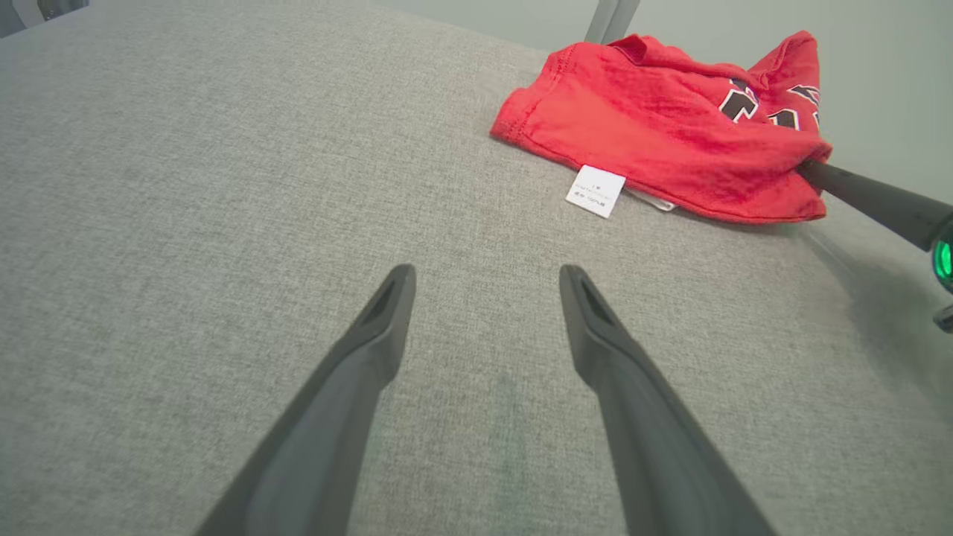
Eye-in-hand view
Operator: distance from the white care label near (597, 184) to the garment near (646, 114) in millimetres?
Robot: 79 mm.
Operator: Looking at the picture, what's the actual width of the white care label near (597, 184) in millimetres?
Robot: 26 mm.
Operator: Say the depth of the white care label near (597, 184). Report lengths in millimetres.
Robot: 207 mm.
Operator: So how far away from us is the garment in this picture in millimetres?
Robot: 241 mm.
